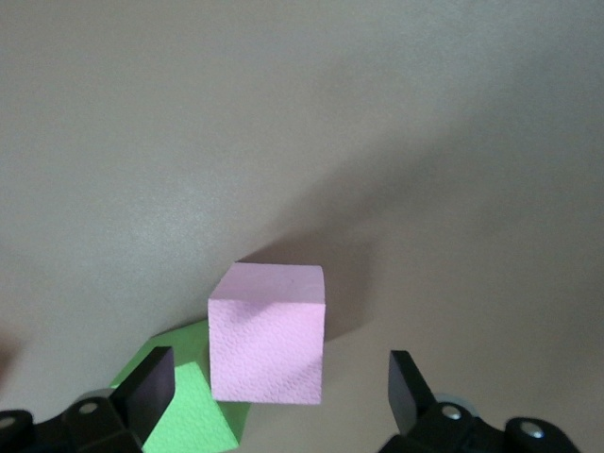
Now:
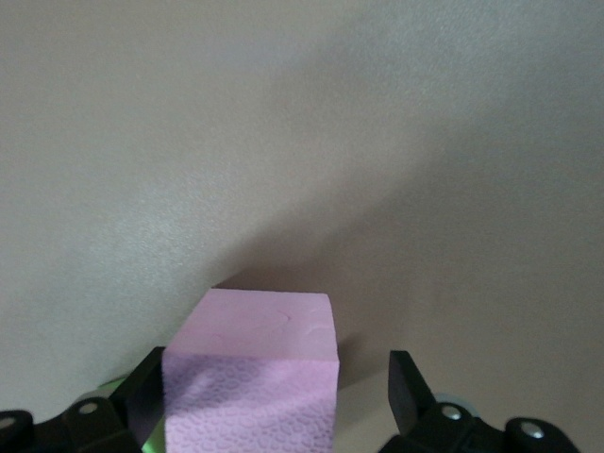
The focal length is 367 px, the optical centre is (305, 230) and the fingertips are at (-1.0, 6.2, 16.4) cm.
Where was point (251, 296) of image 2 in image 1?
[265, 267]
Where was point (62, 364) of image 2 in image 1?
[123, 321]
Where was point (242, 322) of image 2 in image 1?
[259, 283]
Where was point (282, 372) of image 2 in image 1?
[286, 313]
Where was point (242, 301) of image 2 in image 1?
[259, 270]
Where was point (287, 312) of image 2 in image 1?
[291, 277]
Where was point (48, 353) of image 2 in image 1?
[112, 312]
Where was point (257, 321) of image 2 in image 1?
[269, 282]
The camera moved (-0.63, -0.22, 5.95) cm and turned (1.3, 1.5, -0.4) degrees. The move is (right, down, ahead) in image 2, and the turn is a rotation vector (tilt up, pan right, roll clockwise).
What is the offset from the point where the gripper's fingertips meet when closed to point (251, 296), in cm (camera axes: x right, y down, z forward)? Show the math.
Same point in image 1: (265, 267)
Lens distortion: small
Without the rotation = (265, 267) rotated by (-1.3, -1.5, 0.4) degrees = (255, 275)
Parallax in y = 275 - 296 = -21 px
Pixels from centre = 275 - 230 = 45 px
Depth = (focal length * move down - pixels from centre * move ahead) / parallax = (367 * (-0.22) - 45 * 5.95) / (-21) = (-80.74 - 267.75) / (-21) = -348.49 / (-21) = 16.6 cm
Right of the camera = (x - centre x) * depth / focal length = (251 - 305) * 16.6 / 367 = -2.4 cm
Down from the camera = (y - centre y) * depth / focal length = (296 - 230) * 16.6 / 367 = 3.0 cm
Offset = (right, down, depth) - fingertips = (-2.4, 3.0, 16.6) - (-1.0, 6.2, 16.4) = (-1.4, -3.2, 0.2) cm
If I closed now, would that point be between the fingertips? no
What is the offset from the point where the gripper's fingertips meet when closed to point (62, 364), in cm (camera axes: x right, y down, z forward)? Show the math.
Same point in image 1: (123, 321)
Lens distortion: small
Without the rotation = (123, 321) rotated by (-1.3, -1.5, 0.4) degrees = (109, 330)
Parallax in x = 109 - 62 = 47 px
Pixels from centre = 109 - 305 = -196 px
Depth = (focal length * move right - pixels from centre * move ahead) / parallax = (367 * (-0.63) - (-196) * 5.95) / 47 = (-231.21 - (-1166.2)) / 47 = 934.99 / 47 = 19.9 cm
Right of the camera ≈ -13.3 cm
Down from the camera ≈ 7.4 cm
Offset = (right, down, depth) - fingertips = (-13.3, 7.4, 19.9) - (-1.0, 6.2, 16.4) = (-12.3, 1.2, 3.5) cm
If I closed now, would that point be between the fingertips? no
